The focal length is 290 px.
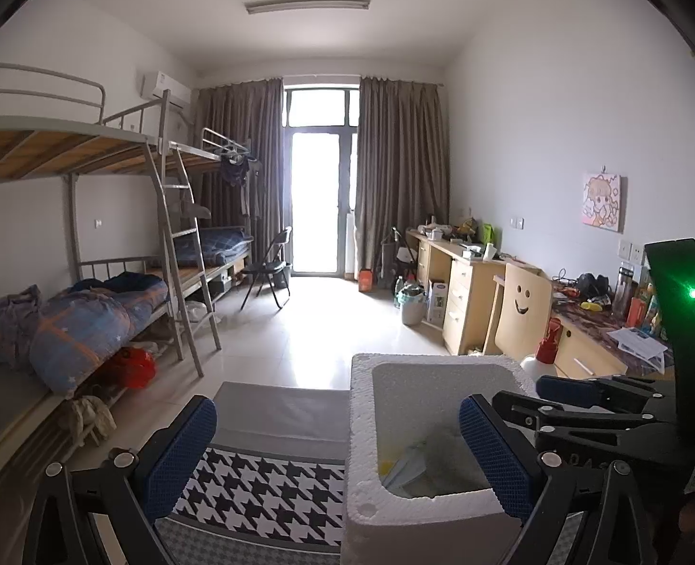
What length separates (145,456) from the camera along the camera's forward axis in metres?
0.060

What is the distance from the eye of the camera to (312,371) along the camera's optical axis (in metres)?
1.825

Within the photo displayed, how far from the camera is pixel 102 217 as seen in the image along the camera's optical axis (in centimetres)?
188.5

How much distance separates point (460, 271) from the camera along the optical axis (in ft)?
6.263

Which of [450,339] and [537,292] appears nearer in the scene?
[537,292]

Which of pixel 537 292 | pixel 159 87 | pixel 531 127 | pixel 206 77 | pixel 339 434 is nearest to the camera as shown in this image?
pixel 339 434

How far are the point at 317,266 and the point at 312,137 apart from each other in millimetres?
1768

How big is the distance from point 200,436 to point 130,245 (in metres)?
3.128

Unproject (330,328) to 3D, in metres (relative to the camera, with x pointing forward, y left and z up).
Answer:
(2.461, 0.142, -0.386)

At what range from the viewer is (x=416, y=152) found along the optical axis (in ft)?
11.341

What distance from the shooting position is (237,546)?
18.6 cm

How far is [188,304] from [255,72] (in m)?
3.166

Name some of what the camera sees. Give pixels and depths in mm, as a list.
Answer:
- houndstooth cloth [263, 485]: 272 mm
- white foam box [430, 543]: 114 mm

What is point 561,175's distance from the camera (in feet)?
4.736

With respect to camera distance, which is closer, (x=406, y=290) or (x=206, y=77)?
(x=406, y=290)

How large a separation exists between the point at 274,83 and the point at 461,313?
3.530 meters

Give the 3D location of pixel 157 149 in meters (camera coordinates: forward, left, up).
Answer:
(1.391, 1.140, 0.851)

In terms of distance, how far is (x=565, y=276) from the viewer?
1.434 m
